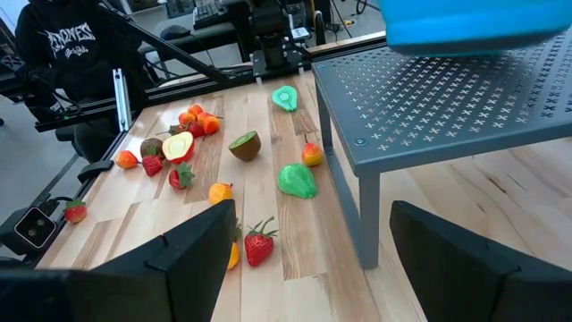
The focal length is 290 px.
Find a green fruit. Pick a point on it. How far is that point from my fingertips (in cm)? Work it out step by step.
Where the fingertips would meet: pixel (315, 212), depth: about 10.9 cm
Green fruit: pixel (297, 183), depth: about 38.1 cm
Ahead = object depth - fingertip depth = 38.1 - 10.9 = 27.2 cm
Right of the fingertips: about 0.2 cm
Down from the fingertips: about 0.8 cm
Distance = sqrt(ahead^2 + right^2 + down^2) = sqrt(27.2^2 + 0.2^2 + 0.8^2) = 27.2 cm
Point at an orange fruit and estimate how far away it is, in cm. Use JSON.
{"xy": [126, 160], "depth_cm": 50.9}
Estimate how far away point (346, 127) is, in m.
0.23
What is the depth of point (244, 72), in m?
0.74
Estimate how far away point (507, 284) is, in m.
0.06
